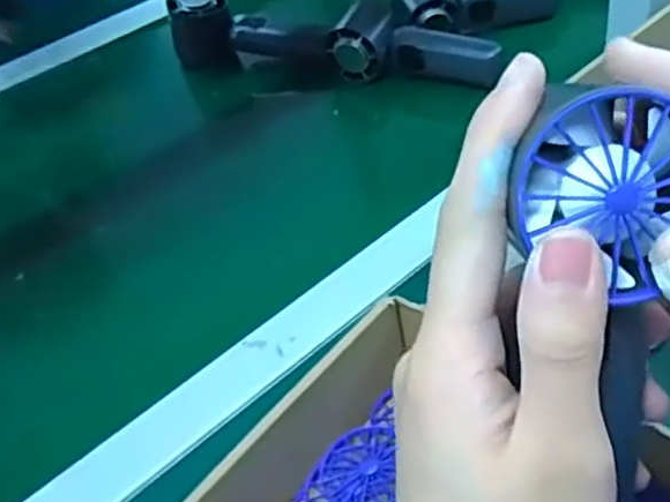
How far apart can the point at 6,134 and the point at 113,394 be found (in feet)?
1.209

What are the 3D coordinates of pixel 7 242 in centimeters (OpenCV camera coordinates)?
(-41.1, -1.1, 111.8)

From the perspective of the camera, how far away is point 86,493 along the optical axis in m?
0.466

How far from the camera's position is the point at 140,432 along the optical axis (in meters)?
0.487

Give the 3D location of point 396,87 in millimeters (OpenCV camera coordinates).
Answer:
(59, -148, 711)

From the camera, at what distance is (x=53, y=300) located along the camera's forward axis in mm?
1147

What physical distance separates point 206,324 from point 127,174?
0.237 meters

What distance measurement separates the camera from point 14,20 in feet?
2.400

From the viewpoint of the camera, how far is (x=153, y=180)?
1166 mm

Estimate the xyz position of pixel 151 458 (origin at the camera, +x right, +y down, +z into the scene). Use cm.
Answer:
(-9.8, 11.6, 46.9)

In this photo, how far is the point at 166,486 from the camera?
0.453m

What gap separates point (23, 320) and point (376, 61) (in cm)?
67.4

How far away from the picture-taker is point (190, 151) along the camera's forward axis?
3.799ft

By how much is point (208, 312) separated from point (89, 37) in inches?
17.94

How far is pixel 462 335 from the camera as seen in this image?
0.186 m

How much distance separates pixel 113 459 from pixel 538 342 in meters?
0.360

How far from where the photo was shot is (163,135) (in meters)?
1.149
